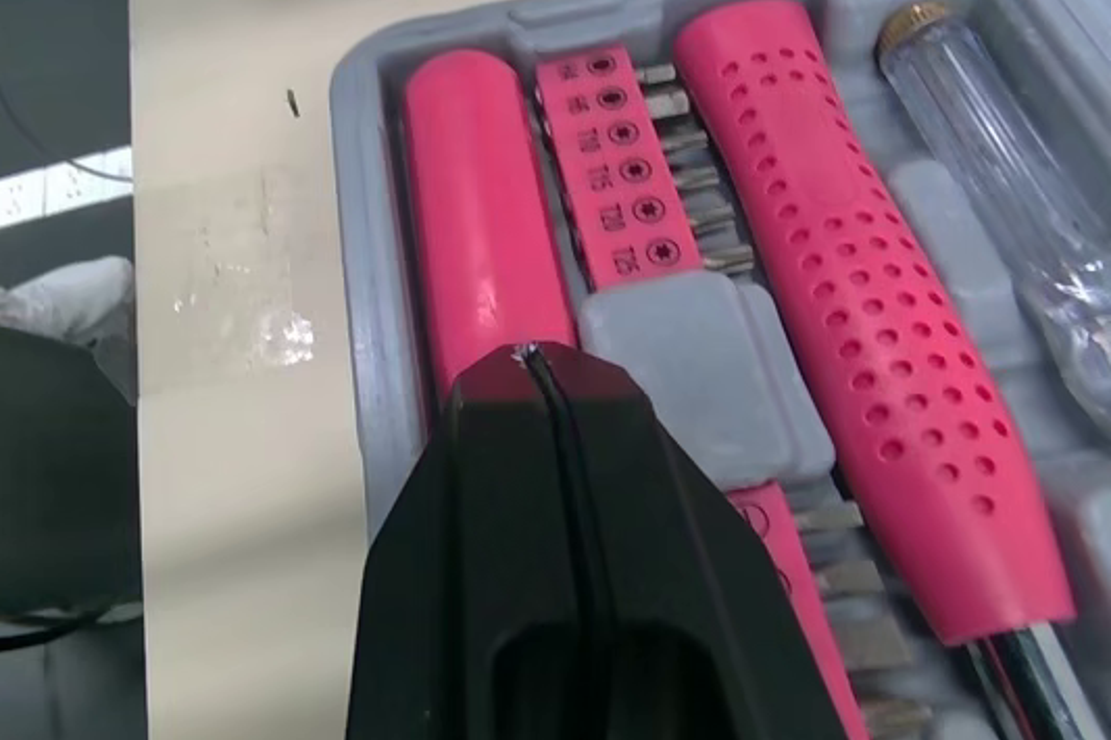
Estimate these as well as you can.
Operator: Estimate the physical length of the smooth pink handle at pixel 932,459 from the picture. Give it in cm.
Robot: 10.1
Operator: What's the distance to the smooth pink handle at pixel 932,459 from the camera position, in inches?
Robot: 4.0
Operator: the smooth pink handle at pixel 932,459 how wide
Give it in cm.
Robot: 2.1
